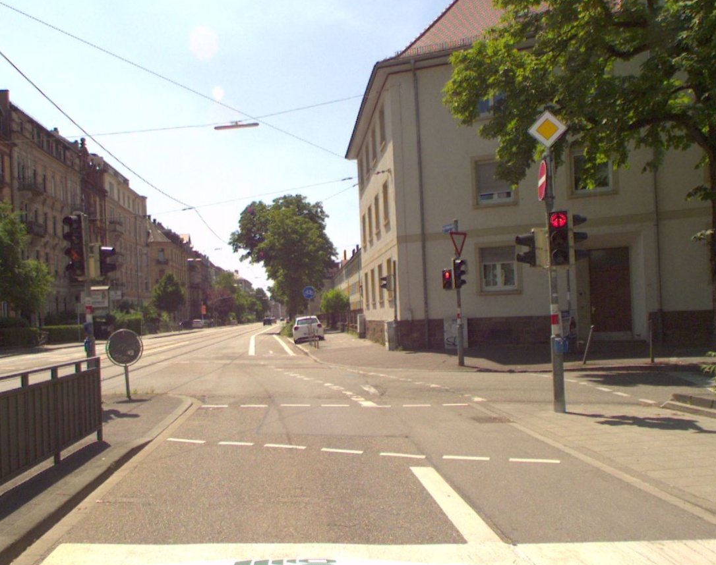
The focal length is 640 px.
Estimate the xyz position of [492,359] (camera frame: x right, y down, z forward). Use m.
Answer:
(3.86, 2.29, 19.57)

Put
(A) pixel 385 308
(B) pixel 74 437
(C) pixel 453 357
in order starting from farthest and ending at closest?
(A) pixel 385 308, (C) pixel 453 357, (B) pixel 74 437

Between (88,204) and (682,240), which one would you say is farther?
(88,204)

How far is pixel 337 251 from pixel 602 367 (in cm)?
4764

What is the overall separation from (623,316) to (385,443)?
54.5 ft

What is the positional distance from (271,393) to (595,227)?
13773mm

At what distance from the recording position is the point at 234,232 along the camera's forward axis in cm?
6107

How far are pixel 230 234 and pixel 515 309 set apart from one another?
42664 mm

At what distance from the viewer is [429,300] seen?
23.5 m

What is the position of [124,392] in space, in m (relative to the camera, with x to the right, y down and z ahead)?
(-4.76, 2.21, 12.34)

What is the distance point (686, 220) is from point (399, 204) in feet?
29.3

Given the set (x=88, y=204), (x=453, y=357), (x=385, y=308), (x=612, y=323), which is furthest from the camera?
(x=88, y=204)

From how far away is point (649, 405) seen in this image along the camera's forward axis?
10495 mm

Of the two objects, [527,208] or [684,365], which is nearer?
[684,365]

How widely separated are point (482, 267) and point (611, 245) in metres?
4.06

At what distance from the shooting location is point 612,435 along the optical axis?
810 centimetres

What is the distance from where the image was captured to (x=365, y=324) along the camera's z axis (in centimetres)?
3472

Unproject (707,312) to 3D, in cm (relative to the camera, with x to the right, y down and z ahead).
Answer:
(1022, 94, 2061)

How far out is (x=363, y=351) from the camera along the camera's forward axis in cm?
2467

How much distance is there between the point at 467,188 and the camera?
23260mm

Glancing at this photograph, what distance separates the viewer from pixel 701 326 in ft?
67.8

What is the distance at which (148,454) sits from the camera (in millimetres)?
6907

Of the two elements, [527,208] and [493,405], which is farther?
[527,208]
